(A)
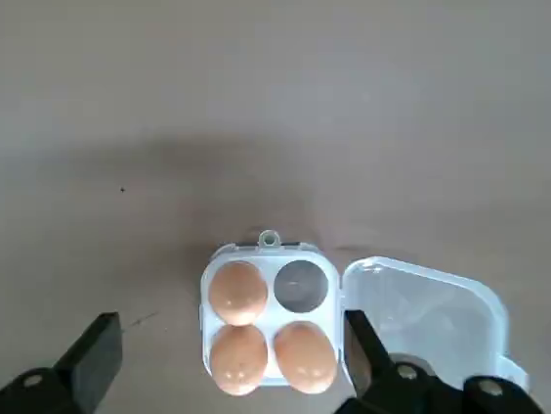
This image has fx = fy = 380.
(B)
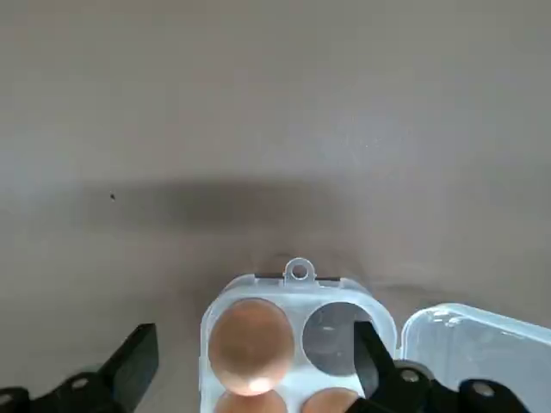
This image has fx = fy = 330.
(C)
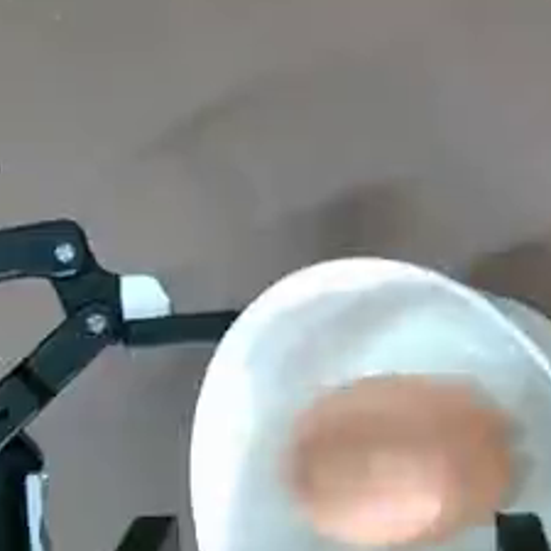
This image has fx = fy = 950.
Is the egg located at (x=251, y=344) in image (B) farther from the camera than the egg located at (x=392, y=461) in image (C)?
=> No.
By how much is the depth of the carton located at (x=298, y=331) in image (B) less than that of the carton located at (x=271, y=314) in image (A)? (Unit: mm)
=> 105mm.
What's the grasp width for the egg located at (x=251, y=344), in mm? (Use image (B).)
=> ~42mm.
